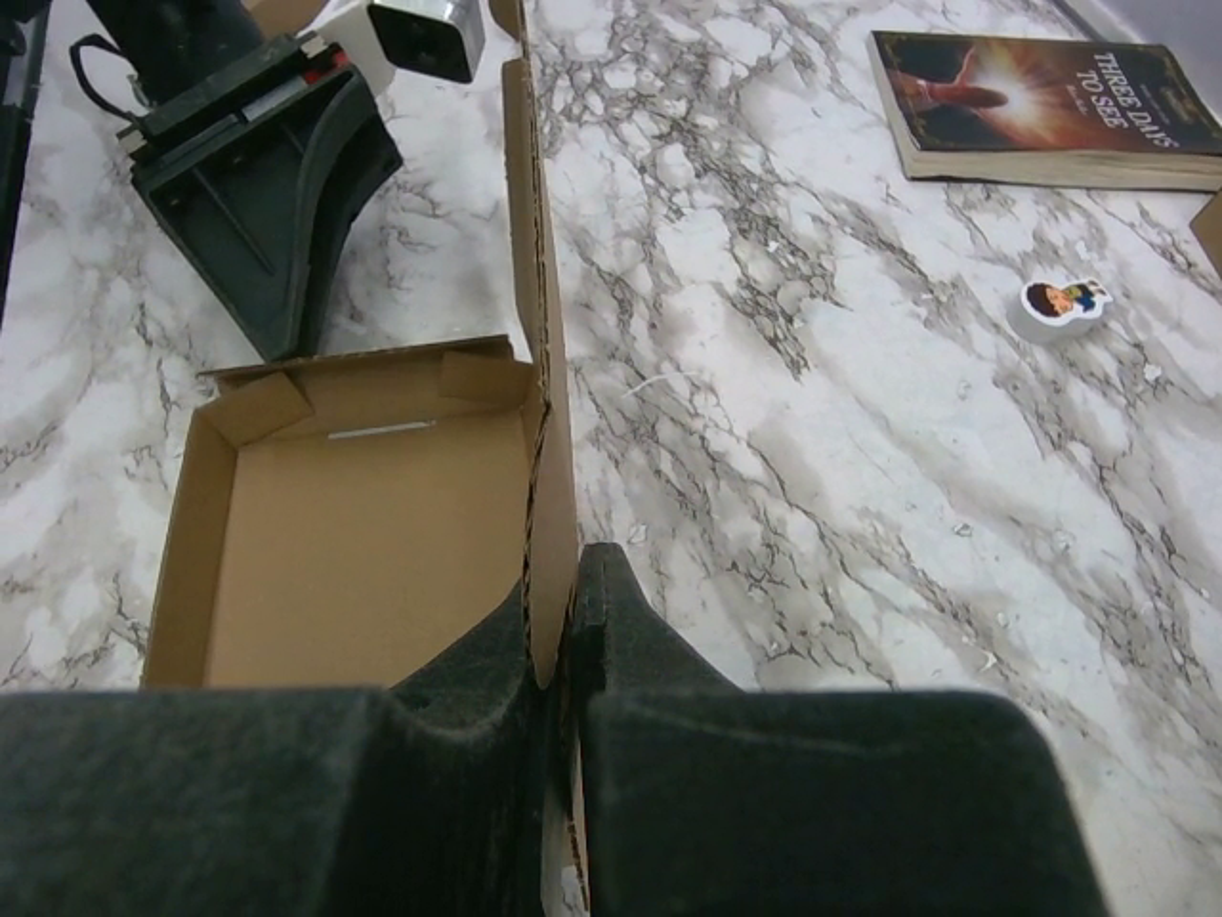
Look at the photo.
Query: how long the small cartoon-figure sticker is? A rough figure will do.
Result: approximately 47 mm
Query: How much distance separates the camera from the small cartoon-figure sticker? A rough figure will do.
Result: approximately 380 mm
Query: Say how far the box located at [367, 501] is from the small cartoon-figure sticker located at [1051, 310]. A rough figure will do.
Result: approximately 346 mm
